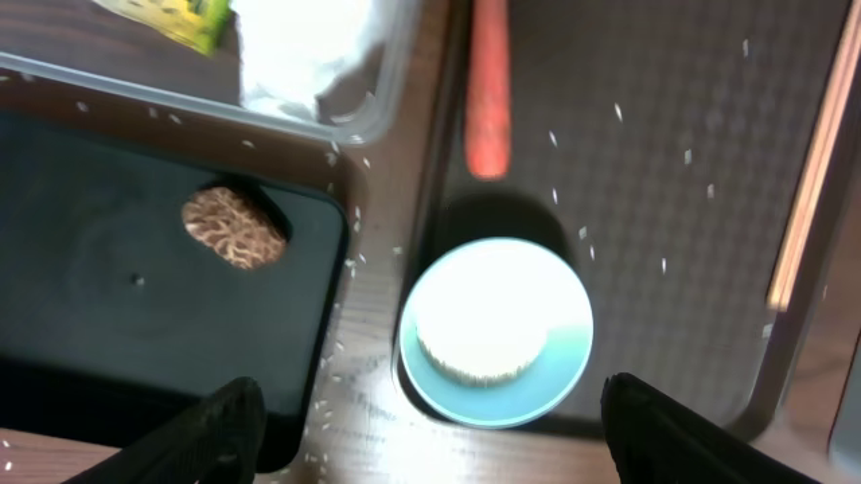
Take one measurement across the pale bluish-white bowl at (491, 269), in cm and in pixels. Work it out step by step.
Actual size ≈ 12.2 cm
Opposite edges: (496, 238), (496, 428)
Apparent size = 428 - 238 = 190 px
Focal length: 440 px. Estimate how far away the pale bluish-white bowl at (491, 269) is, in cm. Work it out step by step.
Depth = focal length × actual size / apparent size = 440 × 12.2 / 190 = 28.3 cm
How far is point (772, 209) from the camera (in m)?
0.32
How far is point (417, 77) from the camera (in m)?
0.28
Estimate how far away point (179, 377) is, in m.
0.30
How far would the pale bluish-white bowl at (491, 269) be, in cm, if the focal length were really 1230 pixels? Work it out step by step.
Depth = focal length × actual size / apparent size = 1230 × 12.2 / 190 = 79.0 cm
